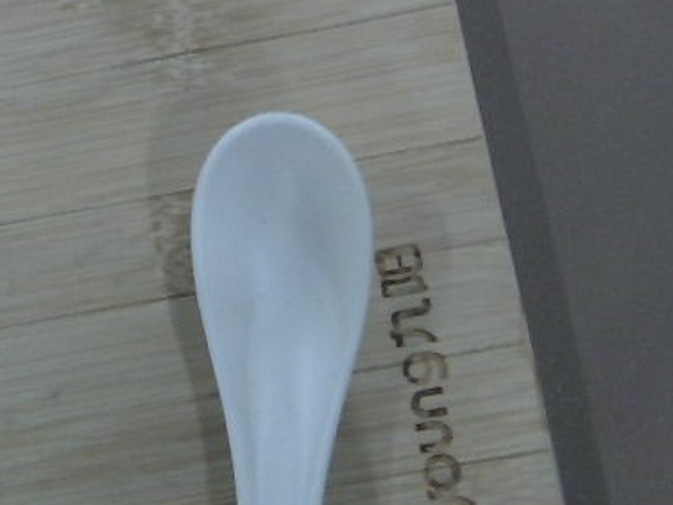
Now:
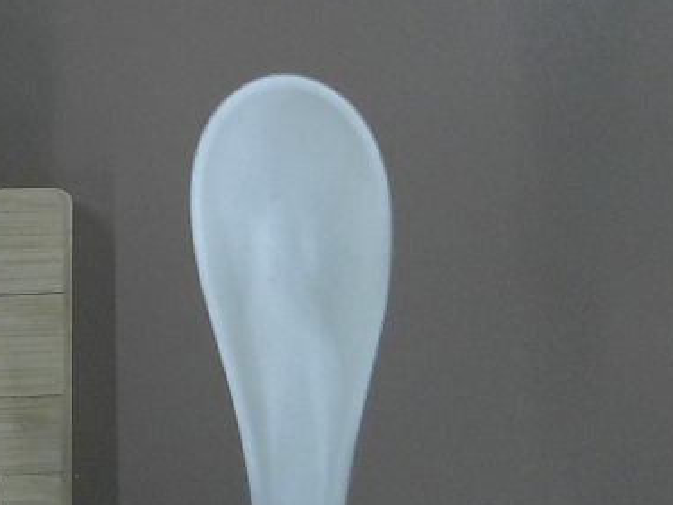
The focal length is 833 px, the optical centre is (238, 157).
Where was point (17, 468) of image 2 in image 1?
[442, 240]
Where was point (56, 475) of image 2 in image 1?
[497, 243]
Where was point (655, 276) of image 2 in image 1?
out of view
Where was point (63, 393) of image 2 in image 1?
[482, 134]
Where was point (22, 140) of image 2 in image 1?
out of view
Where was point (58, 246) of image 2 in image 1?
out of view
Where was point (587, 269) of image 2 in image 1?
out of view
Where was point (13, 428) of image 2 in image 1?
[425, 190]
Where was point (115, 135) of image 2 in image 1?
out of view
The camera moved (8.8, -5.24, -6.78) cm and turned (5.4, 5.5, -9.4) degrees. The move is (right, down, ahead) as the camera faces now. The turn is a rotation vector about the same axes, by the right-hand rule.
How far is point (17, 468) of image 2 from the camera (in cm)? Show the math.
Same point in image 1: (442, 240)
Lens distortion: small
With the camera's turn undone = (442, 240) rotated by (-5.4, -5.5, 9.4) degrees = (339, 344)
Shift in x = 339 - 17 = 322 px
Pixels from centre = 339 - 238 = 101 px
Depth = (focal length * move right - pixels from centre * move ahead) / shift = (833 * 8.8 - 101 * (-6.78)) / 322 = (7330.4 - (-684.78)) / 322 = 8015.18 / 322 = 24.9 cm
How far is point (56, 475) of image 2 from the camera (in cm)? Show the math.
Same point in image 1: (497, 243)
Lens distortion: small
With the camera's turn undone = (497, 243) rotated by (-5.4, -5.5, 9.4) degrees = (392, 355)
Shift in x = 392 - 56 = 336 px
Pixels from centre = 392 - 238 = 154 px
Depth = (focal length * move right - pixels from centre * move ahead) / shift = (833 * 8.8 - 154 * (-6.78)) / 336 = (7330.4 - (-1044.12)) / 336 = 8374.52 / 336 = 24.9 cm
